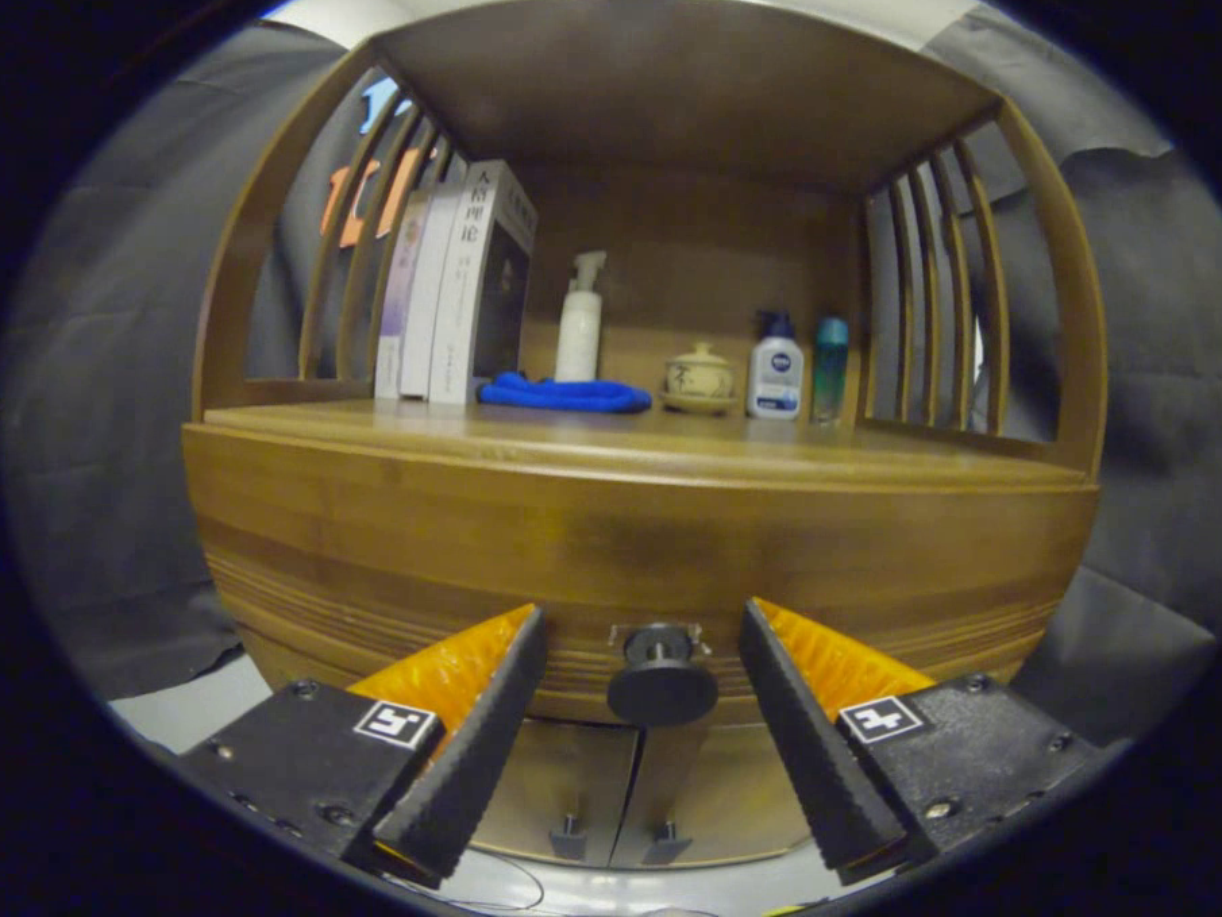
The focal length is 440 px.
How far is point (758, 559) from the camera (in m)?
0.155
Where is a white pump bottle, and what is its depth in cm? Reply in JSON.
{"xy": [578, 324], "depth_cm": 52.4}
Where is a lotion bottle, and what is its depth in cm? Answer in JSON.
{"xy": [777, 372], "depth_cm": 55.4}
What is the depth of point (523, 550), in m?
0.152
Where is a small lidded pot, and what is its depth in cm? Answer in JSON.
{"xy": [700, 380], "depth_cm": 52.5}
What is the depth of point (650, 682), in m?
0.117
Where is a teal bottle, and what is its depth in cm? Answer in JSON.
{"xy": [831, 368], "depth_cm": 56.4}
